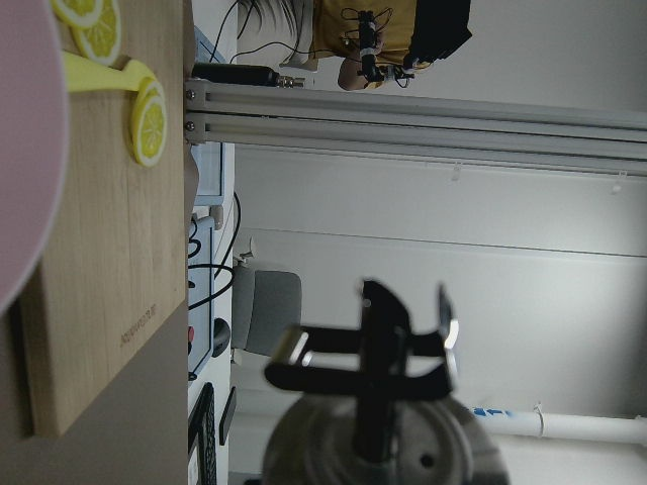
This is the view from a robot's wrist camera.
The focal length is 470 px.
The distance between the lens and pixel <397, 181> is 2.434 metres.
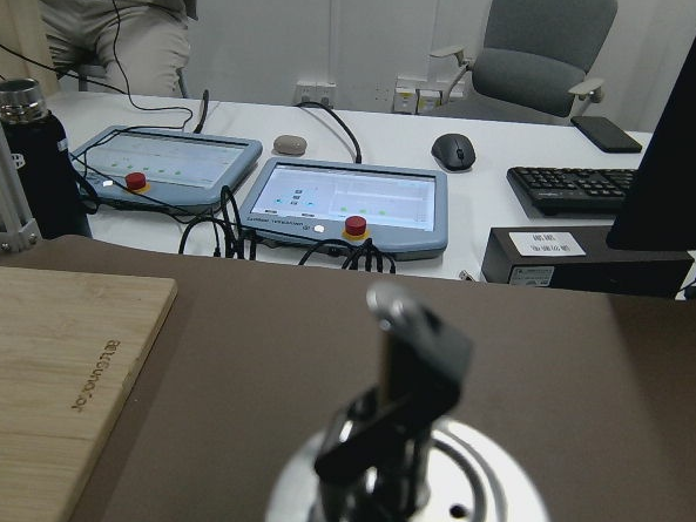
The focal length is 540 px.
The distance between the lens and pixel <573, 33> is 1.846 metres.
